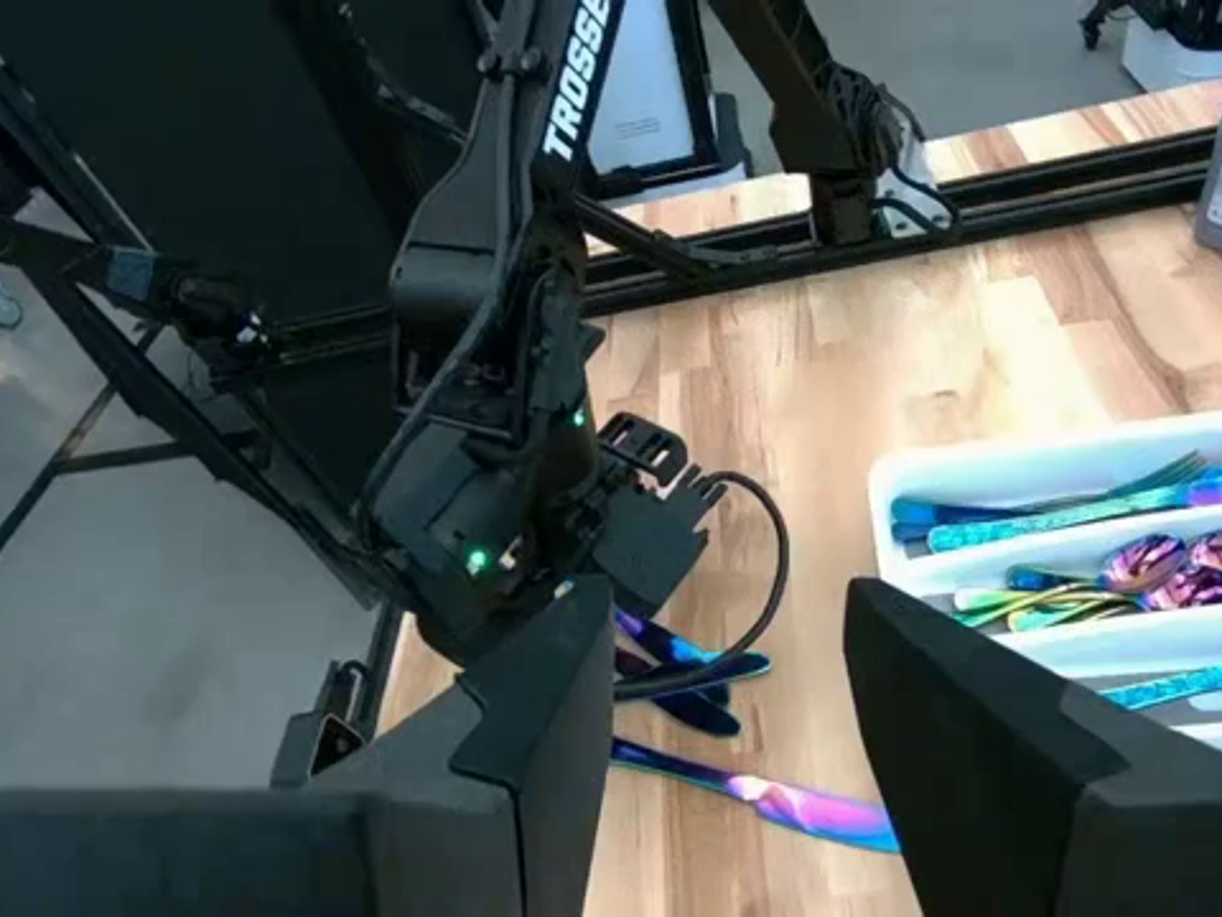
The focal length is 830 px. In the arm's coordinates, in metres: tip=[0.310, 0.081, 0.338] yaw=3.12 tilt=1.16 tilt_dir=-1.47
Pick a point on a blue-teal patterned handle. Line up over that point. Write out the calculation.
Blue-teal patterned handle: pixel (978, 533)
Where the gripper would land: below the picture
Offset right in the picture ~ 0.101 m
Offset up in the picture ~ 0.251 m
Picture right, in the arm's axes = (cos(yaw), sin(yaw)) = (cos(3.12), sin(3.12)) = (-1.000, 0.022)
Picture up, in the arm's axes = (-sin(yaw), cos(yaw)) = (-0.022, -1.000)
Move = offset right * picture right + offset up * picture up = 0.101 * (-1.000, 0.022) + 0.251 * (-0.022, -1.000) = (-0.107, -0.249) m
Target = tip + move = (0.310, 0.081) + (-0.107, -0.249) = (0.203, -0.168) m
Length of the move = sqrt((-0.107)**2 + (-0.249)**2) = 0.271 m
Already lined up (within 0.02 m)? 0.271 >= 0.02, so no
